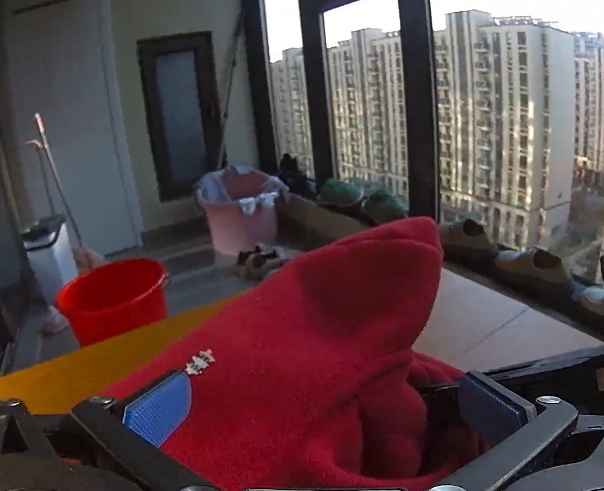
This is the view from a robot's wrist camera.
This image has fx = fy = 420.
The camera is separated from the spot at pixel (55,21) by 1.80 meters.
Along the camera's viewing axis, the spot at pixel (199,142) is 2.46 meters out.
The camera sees the spot at pixel (87,342) at a depth of 1.01 meters.
The estimated distance from the spot at pixel (295,236) to the spot at pixel (199,142) is 0.88 meters.
Seen from the camera, the spot at pixel (319,155) lies at a depth of 2.03 meters.
The spot at pixel (603,367) and the spot at pixel (87,342) sit about 1.14 meters from each other.
